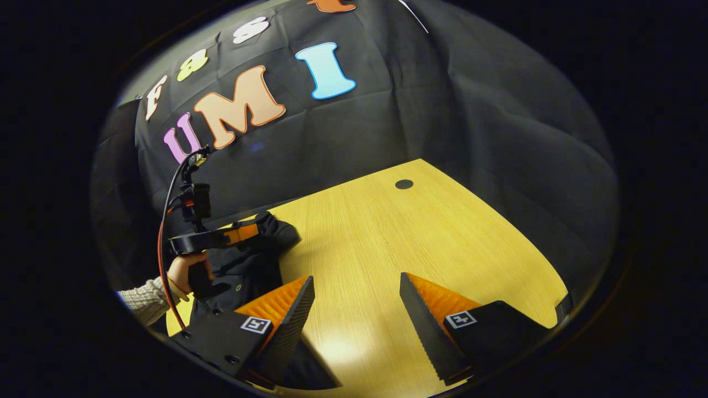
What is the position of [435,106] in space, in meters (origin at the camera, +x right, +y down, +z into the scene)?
(0.323, -0.474, 0.521)

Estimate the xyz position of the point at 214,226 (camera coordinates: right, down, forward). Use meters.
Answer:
(-0.788, 0.065, 0.838)

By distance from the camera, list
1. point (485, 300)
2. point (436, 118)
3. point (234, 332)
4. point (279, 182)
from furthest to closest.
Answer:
point (279, 182) → point (436, 118) → point (485, 300) → point (234, 332)

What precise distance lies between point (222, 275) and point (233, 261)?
61mm

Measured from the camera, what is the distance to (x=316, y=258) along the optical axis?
0.37 meters

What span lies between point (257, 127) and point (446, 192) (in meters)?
0.70

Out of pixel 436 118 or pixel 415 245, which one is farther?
pixel 436 118

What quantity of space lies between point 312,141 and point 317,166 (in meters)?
0.11

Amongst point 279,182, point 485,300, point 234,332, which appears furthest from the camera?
point 279,182

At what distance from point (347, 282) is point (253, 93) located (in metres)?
0.76

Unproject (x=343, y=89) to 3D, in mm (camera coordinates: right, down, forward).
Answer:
(-22, -502, 489)

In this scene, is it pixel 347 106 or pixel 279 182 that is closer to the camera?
pixel 347 106

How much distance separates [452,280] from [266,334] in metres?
0.27

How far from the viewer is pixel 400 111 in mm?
541

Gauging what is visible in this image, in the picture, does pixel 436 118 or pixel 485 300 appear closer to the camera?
pixel 485 300

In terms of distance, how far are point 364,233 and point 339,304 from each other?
182mm

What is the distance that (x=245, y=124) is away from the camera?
0.54 metres

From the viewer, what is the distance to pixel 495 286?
19.5 centimetres

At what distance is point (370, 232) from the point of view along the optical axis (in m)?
0.39

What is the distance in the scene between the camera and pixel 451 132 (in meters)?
0.59

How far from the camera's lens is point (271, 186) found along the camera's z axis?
0.72m

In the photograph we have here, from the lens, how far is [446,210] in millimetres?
369

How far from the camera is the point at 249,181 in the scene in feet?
2.29
